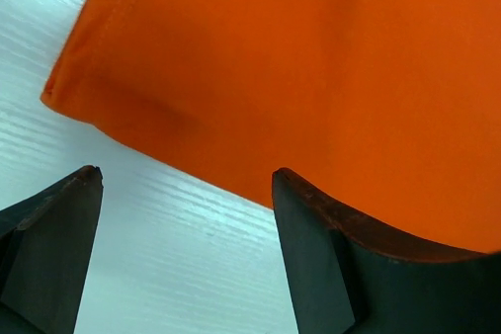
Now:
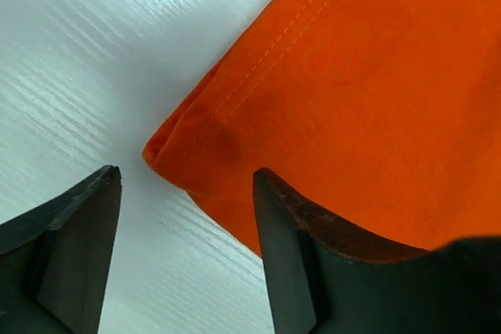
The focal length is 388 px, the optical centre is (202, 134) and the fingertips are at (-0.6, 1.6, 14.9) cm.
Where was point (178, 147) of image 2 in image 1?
[70, 83]
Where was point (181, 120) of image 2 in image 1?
[66, 59]
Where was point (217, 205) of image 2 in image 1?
[137, 136]
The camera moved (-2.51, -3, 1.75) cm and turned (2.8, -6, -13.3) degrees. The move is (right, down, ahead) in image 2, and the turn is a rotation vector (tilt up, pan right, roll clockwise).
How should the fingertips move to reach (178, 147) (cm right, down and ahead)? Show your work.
Match in image 1: (70, 83)
Lens distortion: small
With the camera's turn undone = (70, 83) rotated by (-2.8, 6, 13.3) degrees = (127, 80)
Parallax in y = 80 − 147 = -67 px
Pixels from centre = 80 − 134 = -54 px
Depth = (focal length × move down − pixels from centre × move ahead) ÷ parallax = (388 × (-3) − (-54) × 1.75) ÷ (-67) = (-1164 − (-94.5)) ÷ (-67) = -1069.5 ÷ (-67) = 16.0 cm
Right of the camera = (x − centre x) × depth ÷ focal length = (178 − 202) × 16.0 ÷ 388 = -1.0 cm
Down from the camera = (y − centre y) × depth ÷ focal length = (147 − 134) × 16.0 ÷ 388 = 0.5 cm
Offset = (right, down, depth) − fingertips = (-1.0, 0.5, 16.0) − (-0.6, 1.6, 14.9) = (-0.4, -1.1, 1.1) cm
Between the fingers? maybe
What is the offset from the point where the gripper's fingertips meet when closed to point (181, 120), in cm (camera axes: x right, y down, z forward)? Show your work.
Match in image 1: (66, 59)
Lens distortion: small
With the camera's turn undone = (66, 59) rotated by (-2.8, 6, 13.3) degrees = (129, 57)
Parallax in y = 57 − 120 = -63 px
Pixels from centre = 57 − 134 = -77 px
Depth = (focal length × move down − pixels from centre × move ahead) ÷ parallax = (388 × (-3) − (-77) × 1.75) ÷ (-63) = (-1164 − (-134.75)) ÷ (-63) = -1029.25 ÷ (-63) = 16.3 cm
Right of the camera = (x − centre x) × depth ÷ focal length = (181 − 202) × 16.3 ÷ 388 = -0.9 cm
Down from the camera = (y − centre y) × depth ÷ focal length = (120 − 134) × 16.3 ÷ 388 = -0.6 cm
Offset = (right, down, depth) − fingertips = (-0.9, -0.6, 16.3) − (-0.6, 1.6, 14.9) = (-0.3, -2.2, 1.4) cm
Between the fingers? no
